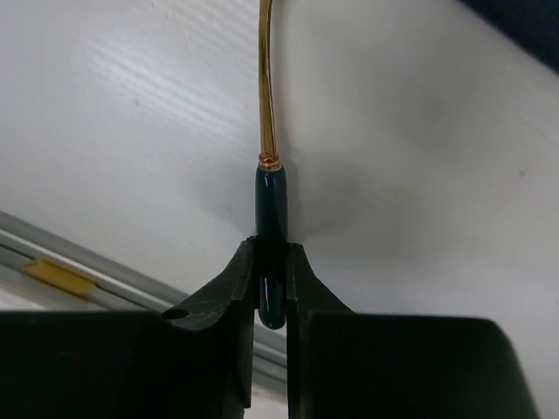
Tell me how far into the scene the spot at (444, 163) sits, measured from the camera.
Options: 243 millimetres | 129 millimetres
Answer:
129 millimetres
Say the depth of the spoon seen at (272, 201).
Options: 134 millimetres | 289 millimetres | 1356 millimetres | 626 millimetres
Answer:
134 millimetres
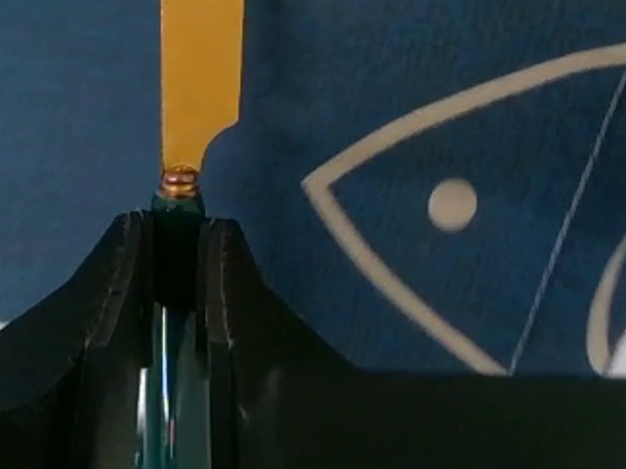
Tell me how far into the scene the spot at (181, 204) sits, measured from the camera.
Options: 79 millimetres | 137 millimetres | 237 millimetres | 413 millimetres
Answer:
137 millimetres
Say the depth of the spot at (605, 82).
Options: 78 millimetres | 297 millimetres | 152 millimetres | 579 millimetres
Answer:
152 millimetres
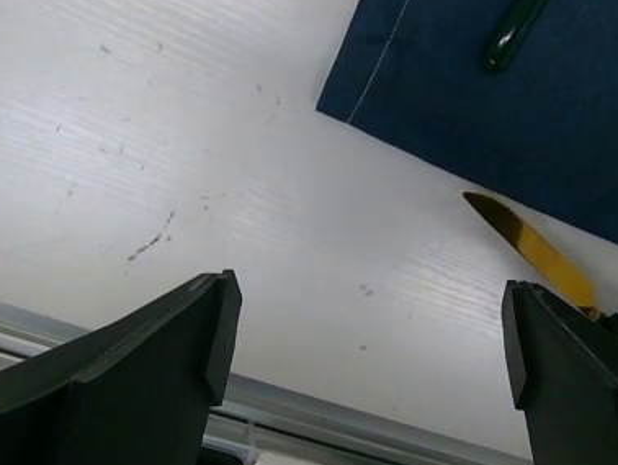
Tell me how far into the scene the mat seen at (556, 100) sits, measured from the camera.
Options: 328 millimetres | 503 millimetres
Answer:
328 millimetres
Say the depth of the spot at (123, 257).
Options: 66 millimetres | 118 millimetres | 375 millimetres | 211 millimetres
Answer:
375 millimetres
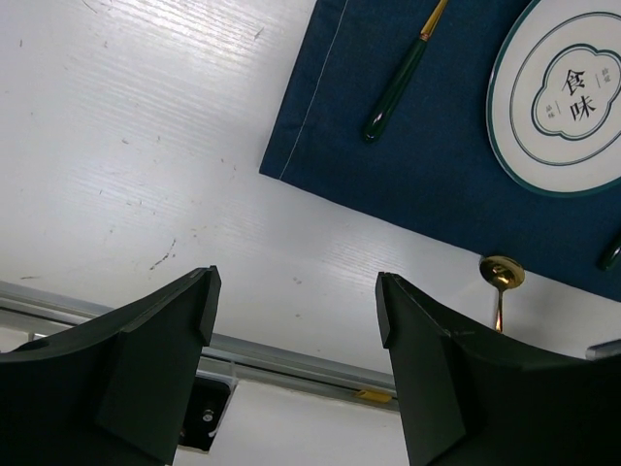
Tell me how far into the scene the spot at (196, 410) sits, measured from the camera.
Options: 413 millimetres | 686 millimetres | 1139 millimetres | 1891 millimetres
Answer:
413 millimetres
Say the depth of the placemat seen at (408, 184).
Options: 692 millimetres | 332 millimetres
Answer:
332 millimetres
